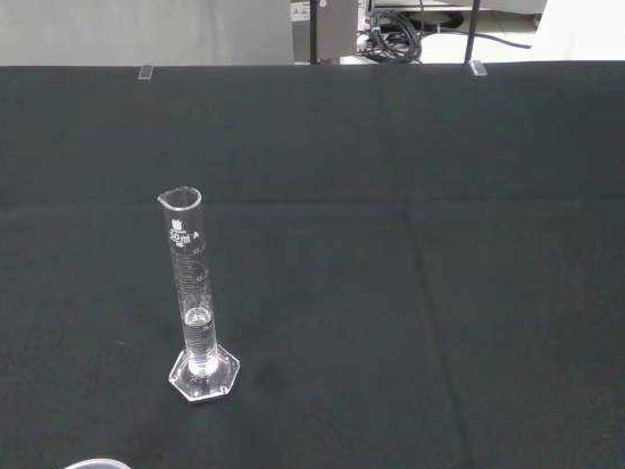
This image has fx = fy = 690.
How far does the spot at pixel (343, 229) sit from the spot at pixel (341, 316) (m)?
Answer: 0.129m
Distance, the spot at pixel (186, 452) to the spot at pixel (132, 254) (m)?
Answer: 0.248m
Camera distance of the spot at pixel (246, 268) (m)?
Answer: 0.718m
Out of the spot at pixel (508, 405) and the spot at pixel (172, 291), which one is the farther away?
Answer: the spot at pixel (172, 291)
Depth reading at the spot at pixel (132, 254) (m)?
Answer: 0.731m
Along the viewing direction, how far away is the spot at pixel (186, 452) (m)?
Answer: 0.558m
